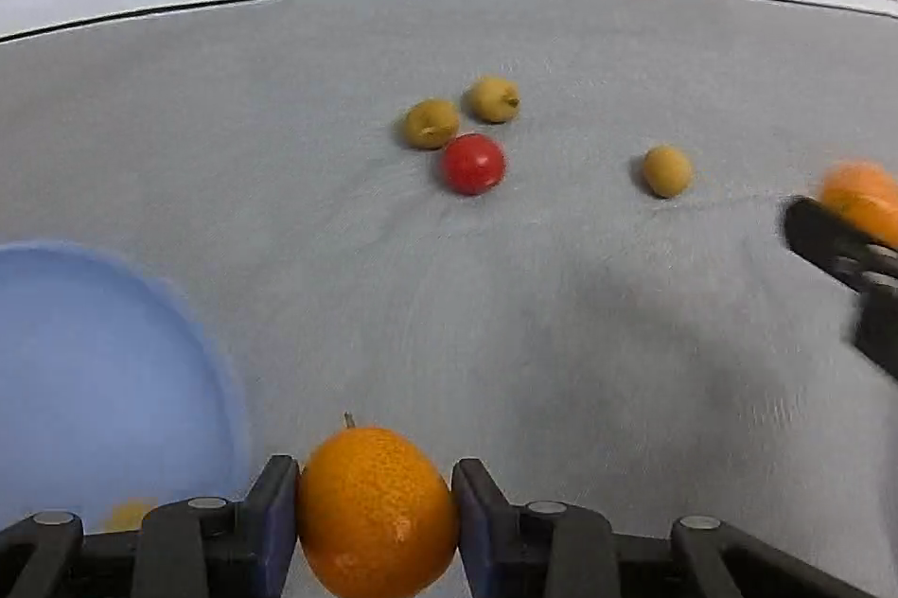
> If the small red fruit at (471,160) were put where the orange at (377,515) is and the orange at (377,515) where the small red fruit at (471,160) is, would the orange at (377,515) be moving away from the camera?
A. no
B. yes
B.
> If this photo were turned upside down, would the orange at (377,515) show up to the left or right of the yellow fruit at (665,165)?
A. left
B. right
B.
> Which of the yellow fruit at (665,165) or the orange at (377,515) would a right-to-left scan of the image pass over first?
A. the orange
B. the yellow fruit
B.
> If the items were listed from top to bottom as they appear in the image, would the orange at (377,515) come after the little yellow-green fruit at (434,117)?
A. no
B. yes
B.
